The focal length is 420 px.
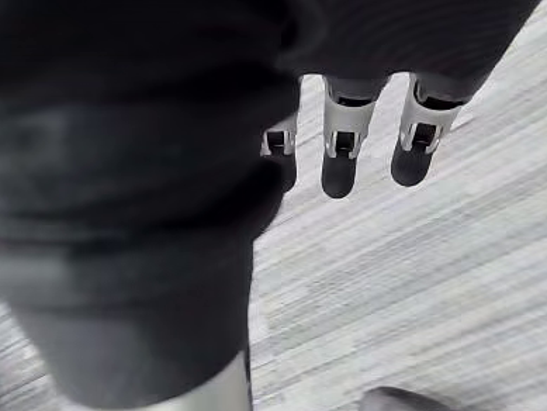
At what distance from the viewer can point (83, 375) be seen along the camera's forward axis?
65mm

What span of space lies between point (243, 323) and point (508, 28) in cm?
7.2

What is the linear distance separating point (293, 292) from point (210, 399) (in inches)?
25.89

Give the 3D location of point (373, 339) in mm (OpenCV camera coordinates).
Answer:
(148, 200, 625)

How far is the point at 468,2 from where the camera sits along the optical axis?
0.233 ft

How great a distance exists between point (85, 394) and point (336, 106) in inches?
4.64

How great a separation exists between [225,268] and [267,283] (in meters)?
0.694

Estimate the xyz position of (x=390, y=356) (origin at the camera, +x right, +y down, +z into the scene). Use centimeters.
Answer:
(16.8, 21.8, 60.6)

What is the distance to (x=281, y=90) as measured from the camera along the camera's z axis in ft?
0.207

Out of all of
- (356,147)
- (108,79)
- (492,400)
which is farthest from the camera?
(492,400)

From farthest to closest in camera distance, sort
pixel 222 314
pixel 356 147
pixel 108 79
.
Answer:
1. pixel 356 147
2. pixel 222 314
3. pixel 108 79

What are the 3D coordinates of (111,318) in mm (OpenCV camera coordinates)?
(-23, 16, 59)

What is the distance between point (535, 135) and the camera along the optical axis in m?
0.621

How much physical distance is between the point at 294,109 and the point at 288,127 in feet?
0.258

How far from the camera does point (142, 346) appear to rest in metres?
0.062

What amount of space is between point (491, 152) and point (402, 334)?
300mm

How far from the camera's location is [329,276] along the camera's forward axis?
27.23 inches

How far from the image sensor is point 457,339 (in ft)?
1.883

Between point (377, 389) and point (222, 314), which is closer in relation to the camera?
point (222, 314)

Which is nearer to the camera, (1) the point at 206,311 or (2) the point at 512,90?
(1) the point at 206,311

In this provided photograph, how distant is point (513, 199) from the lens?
0.603m

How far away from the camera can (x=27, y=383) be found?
87.9 centimetres

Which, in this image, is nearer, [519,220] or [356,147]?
[356,147]
